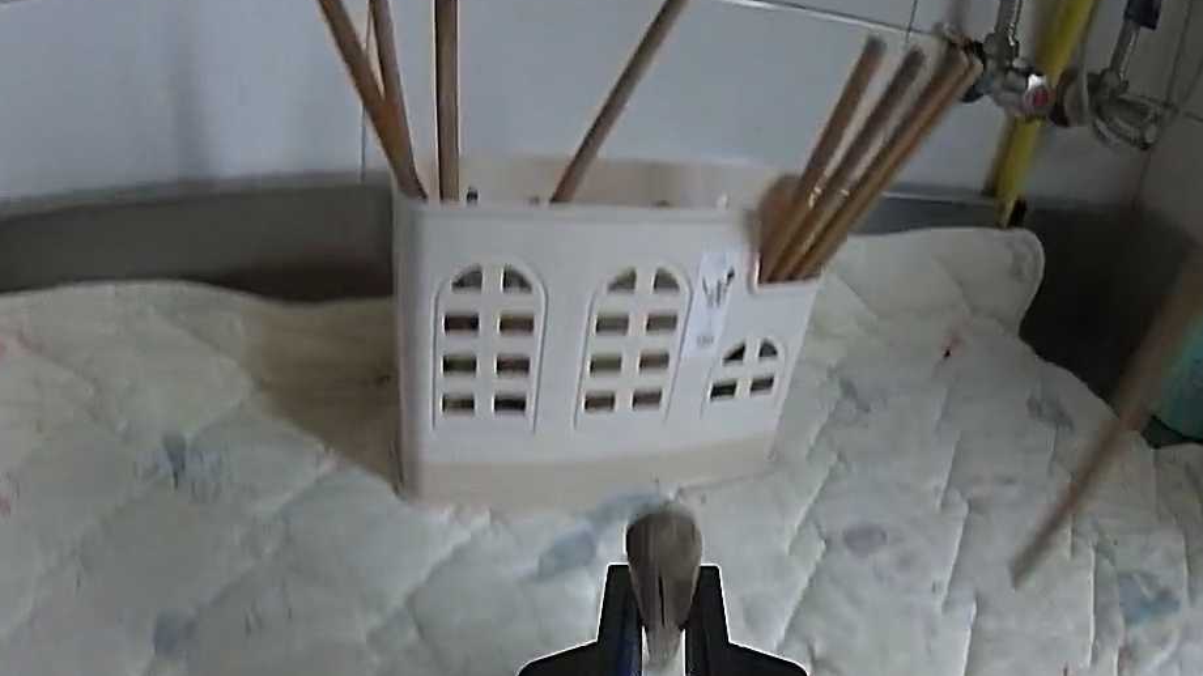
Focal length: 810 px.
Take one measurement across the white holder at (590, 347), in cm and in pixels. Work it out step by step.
True size ≈ 15.5 cm
Edge pixels: (606, 161), (606, 494)
Size in the image = 494 - 161 = 333 px
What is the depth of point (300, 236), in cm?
37.2
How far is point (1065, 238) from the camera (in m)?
0.60
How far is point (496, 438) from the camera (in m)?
0.34
